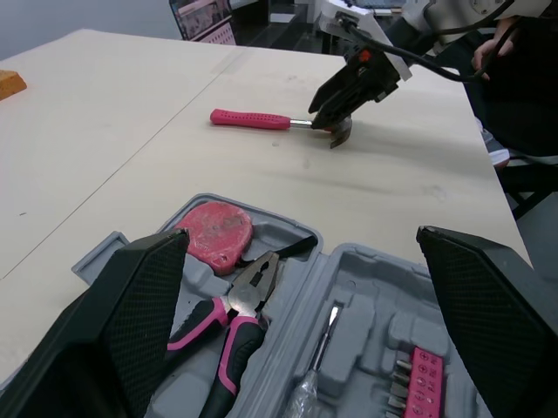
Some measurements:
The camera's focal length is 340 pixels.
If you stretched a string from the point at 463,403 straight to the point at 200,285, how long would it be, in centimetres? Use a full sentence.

The point at 200,285 lies at a distance from the point at 463,403 of about 17.6 cm.

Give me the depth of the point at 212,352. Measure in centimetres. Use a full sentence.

The camera is separated from the point at 212,352 by 20.7 cm.

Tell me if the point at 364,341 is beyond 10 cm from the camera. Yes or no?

yes

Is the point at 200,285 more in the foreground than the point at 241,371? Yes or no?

no

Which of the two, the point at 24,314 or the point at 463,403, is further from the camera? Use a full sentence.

Of the point at 24,314 and the point at 463,403, the one sitting further away is the point at 24,314.

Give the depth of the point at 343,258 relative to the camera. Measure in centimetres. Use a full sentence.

The camera sees the point at 343,258 at a depth of 25.4 cm.

